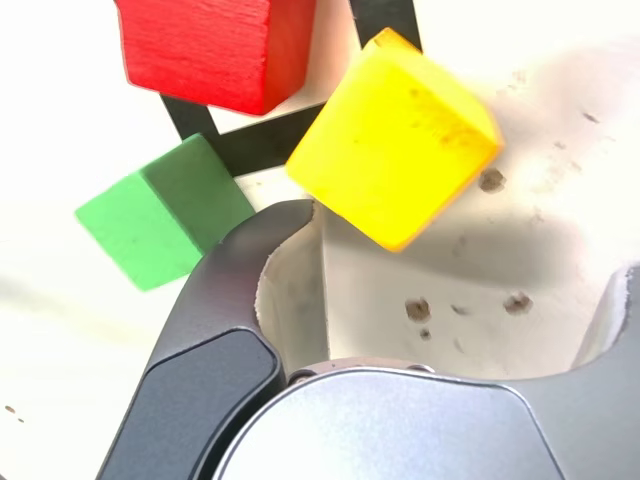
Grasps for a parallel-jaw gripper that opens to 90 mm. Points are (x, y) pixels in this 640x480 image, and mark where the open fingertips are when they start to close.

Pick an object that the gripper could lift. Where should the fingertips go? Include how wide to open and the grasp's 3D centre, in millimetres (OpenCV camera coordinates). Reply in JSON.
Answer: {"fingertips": [[345, 13], [466, 200]], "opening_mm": 68, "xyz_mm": [29, -39, 119]}

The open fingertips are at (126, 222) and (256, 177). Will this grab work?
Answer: Yes

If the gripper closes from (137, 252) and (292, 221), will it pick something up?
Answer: Yes

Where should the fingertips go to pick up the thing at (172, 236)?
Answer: [[125, 138], [229, 260]]

